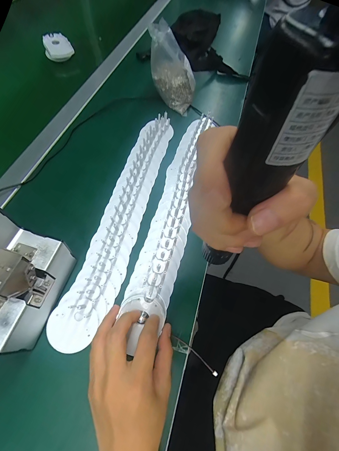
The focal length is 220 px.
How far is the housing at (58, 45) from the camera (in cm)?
54.4
